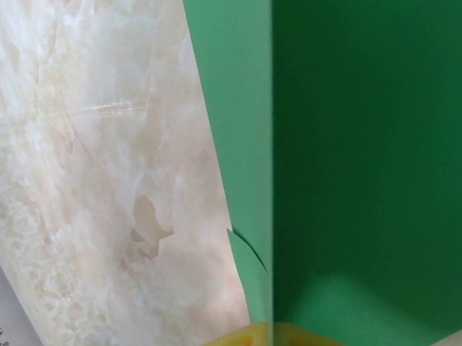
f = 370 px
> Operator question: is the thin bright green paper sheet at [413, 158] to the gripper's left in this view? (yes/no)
No
